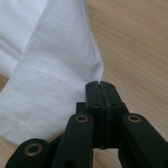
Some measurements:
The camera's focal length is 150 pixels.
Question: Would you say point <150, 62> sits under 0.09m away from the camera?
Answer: No.

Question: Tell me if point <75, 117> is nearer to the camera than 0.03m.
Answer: No.

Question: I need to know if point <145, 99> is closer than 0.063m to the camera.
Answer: No.

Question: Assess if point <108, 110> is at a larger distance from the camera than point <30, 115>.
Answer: No.

